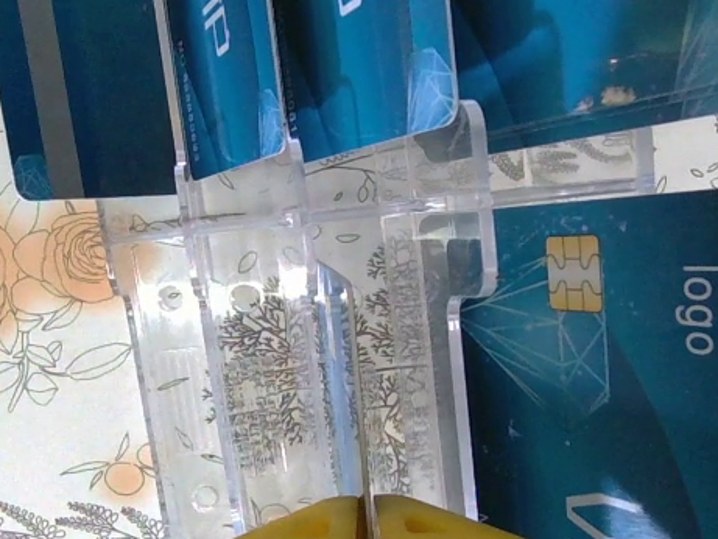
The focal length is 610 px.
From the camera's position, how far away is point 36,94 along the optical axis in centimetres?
12.5

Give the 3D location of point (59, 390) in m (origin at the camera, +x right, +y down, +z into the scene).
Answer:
(-0.088, 0.036, 0.177)

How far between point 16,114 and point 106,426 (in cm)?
9.7

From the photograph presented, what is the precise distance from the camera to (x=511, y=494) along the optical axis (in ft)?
0.330

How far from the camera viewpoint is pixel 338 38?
0.335 feet

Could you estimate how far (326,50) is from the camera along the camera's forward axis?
0.106 metres

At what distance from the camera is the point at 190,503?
182 mm

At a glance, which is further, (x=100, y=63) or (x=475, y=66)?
(x=100, y=63)

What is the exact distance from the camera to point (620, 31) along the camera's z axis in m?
0.073

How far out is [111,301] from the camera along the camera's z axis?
17.5cm

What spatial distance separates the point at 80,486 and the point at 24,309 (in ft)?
0.183

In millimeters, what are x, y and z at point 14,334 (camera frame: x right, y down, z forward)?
(-100, 19, 175)

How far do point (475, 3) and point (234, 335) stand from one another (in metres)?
0.118

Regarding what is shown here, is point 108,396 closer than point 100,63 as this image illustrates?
No

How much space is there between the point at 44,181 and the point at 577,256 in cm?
10.4

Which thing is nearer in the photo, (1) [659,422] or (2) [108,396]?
(1) [659,422]

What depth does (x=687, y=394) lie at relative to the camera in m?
0.076
